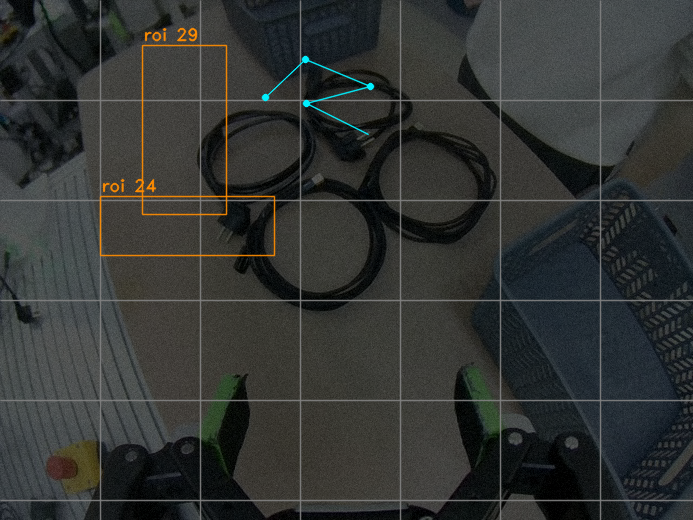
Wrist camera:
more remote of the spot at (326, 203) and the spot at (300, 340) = spot at (326, 203)
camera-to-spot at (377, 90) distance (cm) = 57
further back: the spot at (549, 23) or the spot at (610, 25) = spot at (549, 23)
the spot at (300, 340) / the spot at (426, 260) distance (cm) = 17
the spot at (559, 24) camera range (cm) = 39
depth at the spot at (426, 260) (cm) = 45
